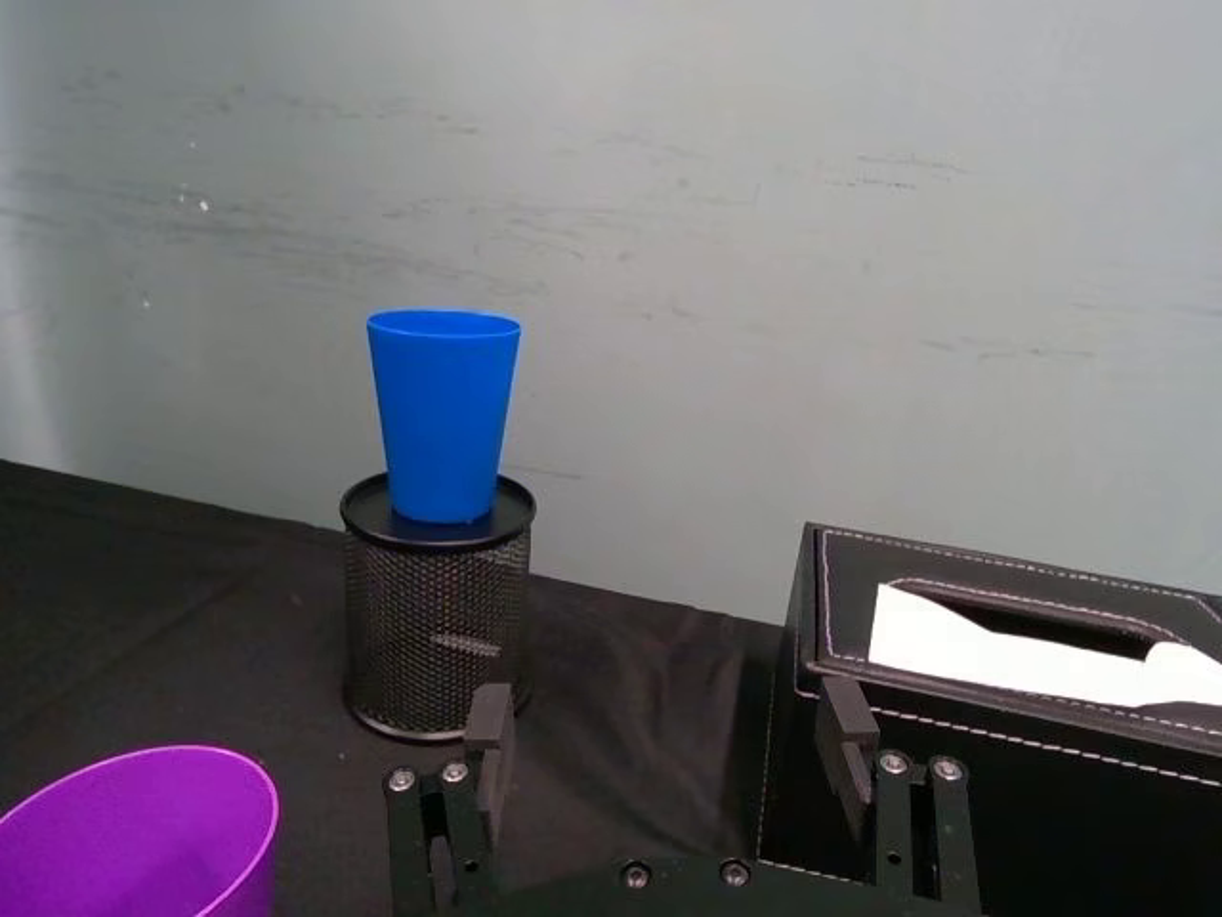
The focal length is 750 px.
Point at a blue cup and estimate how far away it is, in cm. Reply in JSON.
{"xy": [443, 363], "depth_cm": 28.4}
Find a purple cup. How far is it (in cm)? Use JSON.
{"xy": [155, 831], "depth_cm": 20.5}
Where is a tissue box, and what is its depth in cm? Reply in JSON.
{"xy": [1096, 797], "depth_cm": 22.8}
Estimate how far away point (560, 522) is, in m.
0.797
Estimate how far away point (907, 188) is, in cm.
62.5
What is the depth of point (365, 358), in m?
0.787
